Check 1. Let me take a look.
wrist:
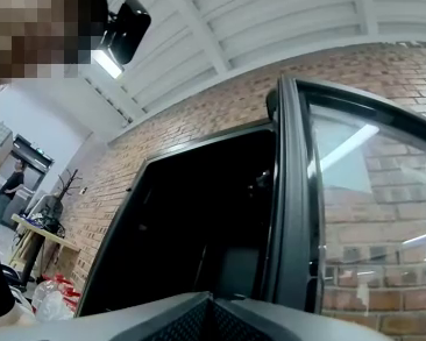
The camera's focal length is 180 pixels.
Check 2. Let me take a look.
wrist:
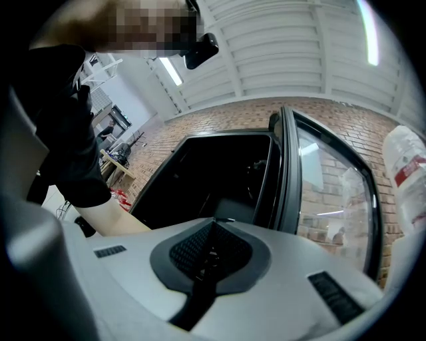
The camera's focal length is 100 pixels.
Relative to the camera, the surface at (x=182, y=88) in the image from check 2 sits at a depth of 1.94 m.
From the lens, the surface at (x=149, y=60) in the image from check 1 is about 1.94 m away.
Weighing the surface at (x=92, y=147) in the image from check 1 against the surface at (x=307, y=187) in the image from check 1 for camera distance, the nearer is the surface at (x=307, y=187) in the image from check 1.
